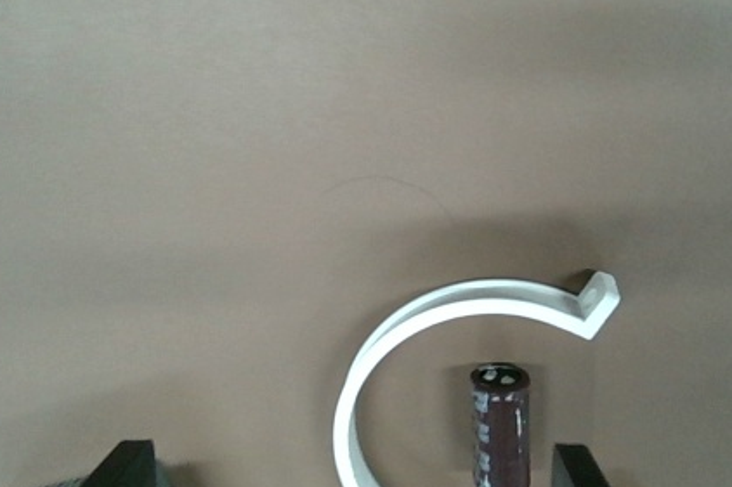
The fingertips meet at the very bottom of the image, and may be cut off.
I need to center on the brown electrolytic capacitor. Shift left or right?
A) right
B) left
A) right

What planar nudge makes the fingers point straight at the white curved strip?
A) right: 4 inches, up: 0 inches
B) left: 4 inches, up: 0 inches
A) right: 4 inches, up: 0 inches

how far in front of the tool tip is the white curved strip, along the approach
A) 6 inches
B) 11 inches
A) 6 inches

